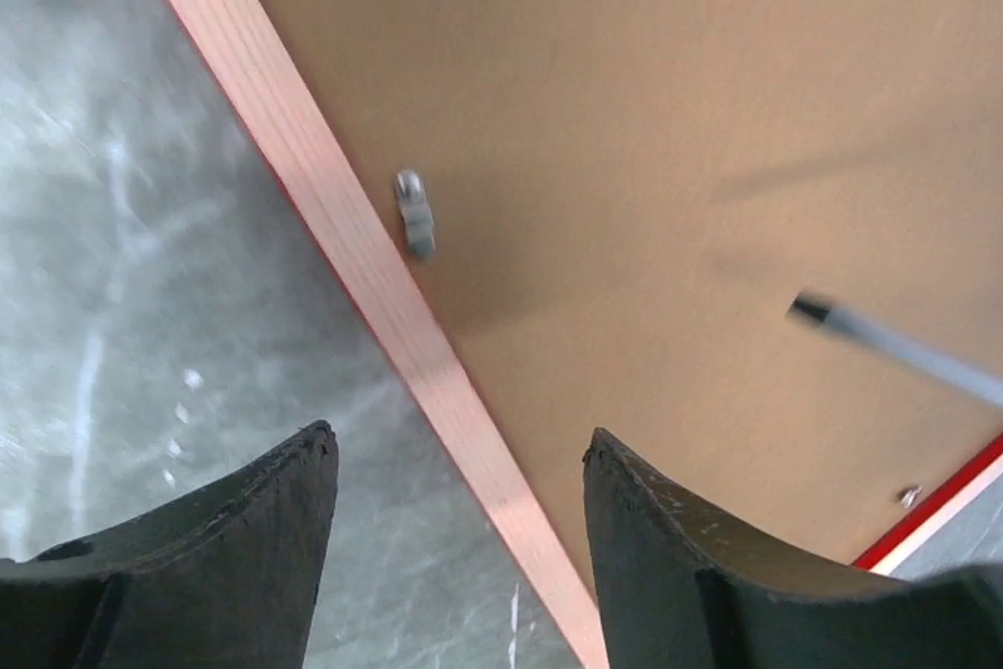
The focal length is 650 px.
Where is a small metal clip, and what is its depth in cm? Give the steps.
Position in the image: (412, 194)
Edges: (406, 170), (426, 258)
Apparent size = sqrt((426 - 406)^2 + (258 - 170)^2) = 90 px
Actual size ≈ 2.3 cm
Distance from the camera = focal length * actual size / apparent size = 650 * 2.3 / 90 = 16.6 cm
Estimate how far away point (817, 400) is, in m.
0.271
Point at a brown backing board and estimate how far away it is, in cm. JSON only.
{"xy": [687, 157], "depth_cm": 19.7}
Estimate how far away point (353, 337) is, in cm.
18.3
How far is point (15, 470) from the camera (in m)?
0.157
